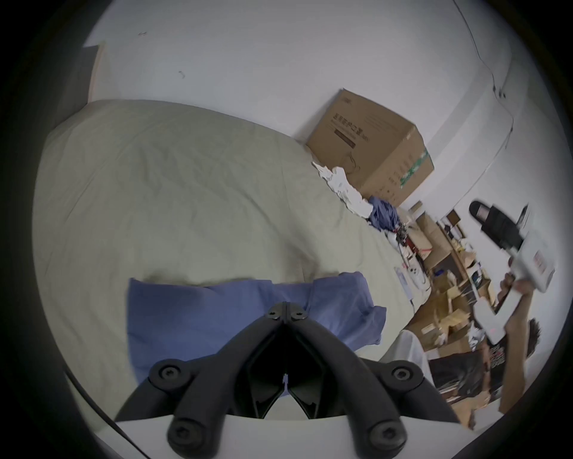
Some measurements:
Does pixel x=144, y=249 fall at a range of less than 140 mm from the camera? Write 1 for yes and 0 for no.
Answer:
0
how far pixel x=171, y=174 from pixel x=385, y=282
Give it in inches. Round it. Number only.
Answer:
27
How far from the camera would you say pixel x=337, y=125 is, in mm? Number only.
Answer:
886
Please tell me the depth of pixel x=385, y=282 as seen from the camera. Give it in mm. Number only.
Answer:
485
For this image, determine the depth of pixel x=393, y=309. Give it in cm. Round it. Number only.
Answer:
42
